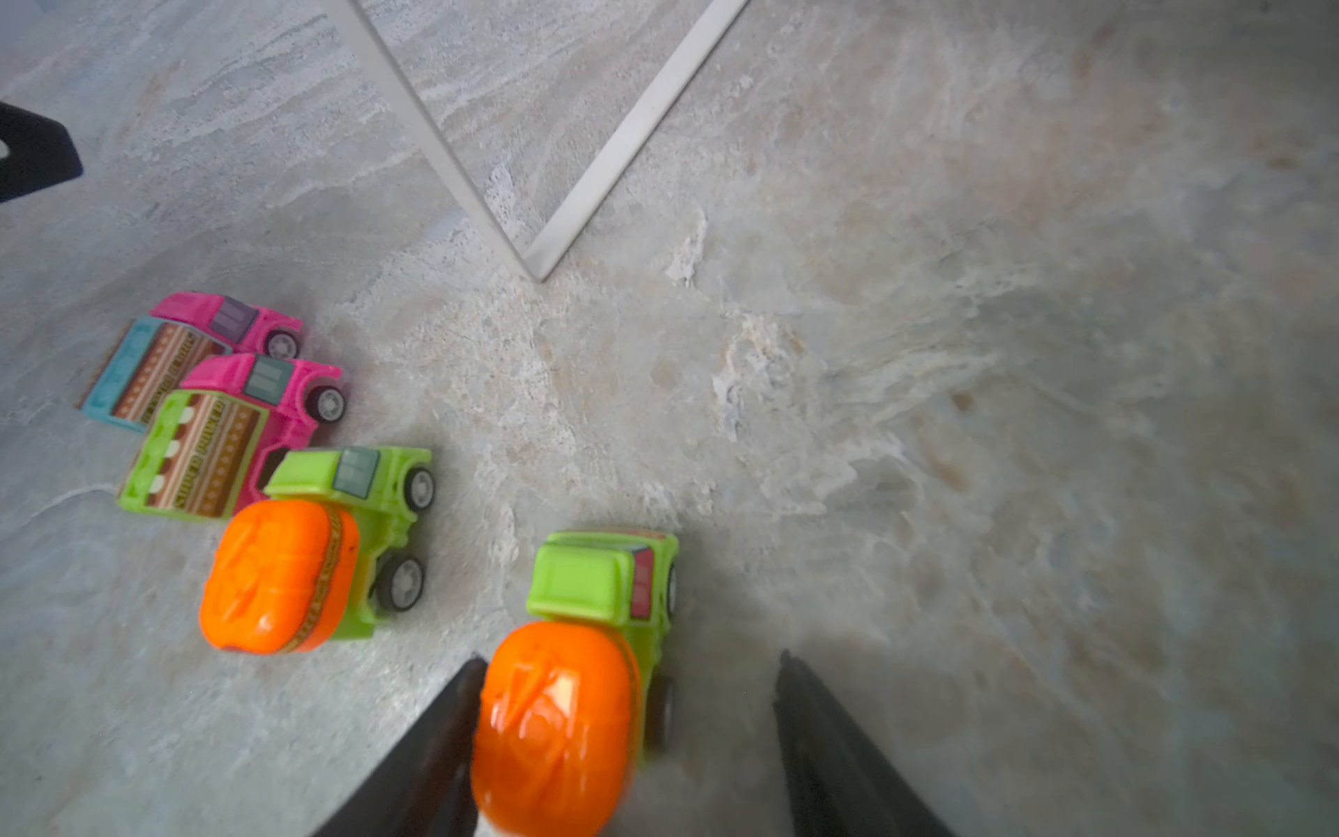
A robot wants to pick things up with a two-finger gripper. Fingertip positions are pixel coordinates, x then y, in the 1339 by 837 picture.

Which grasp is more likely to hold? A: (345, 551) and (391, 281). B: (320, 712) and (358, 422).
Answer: B

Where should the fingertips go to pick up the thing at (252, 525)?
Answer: [[329, 734], [388, 395]]

